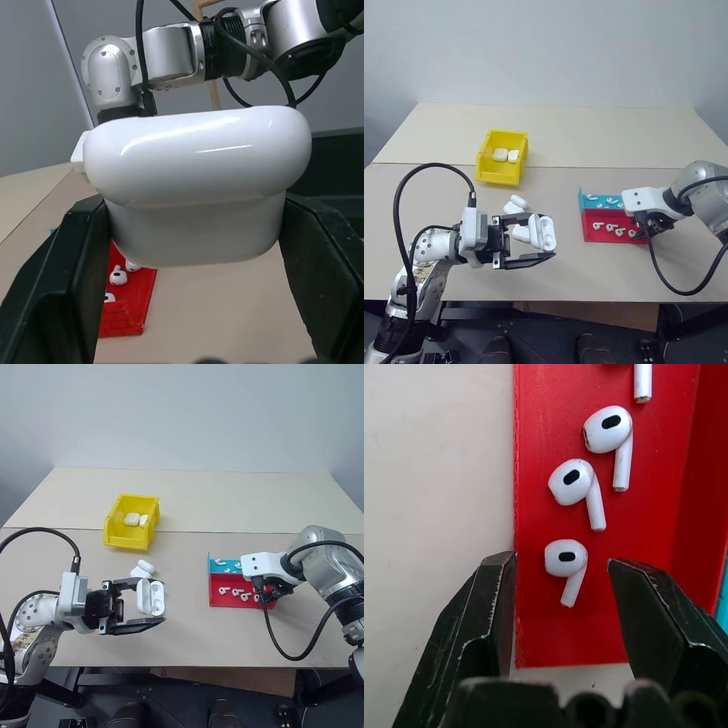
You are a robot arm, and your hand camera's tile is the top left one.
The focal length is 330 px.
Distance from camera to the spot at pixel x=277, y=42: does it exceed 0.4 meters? No
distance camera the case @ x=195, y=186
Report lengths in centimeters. 7.3
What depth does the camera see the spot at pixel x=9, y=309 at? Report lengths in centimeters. 5.8
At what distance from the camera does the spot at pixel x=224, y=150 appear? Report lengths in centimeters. 7.1
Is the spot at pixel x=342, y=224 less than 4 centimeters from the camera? No
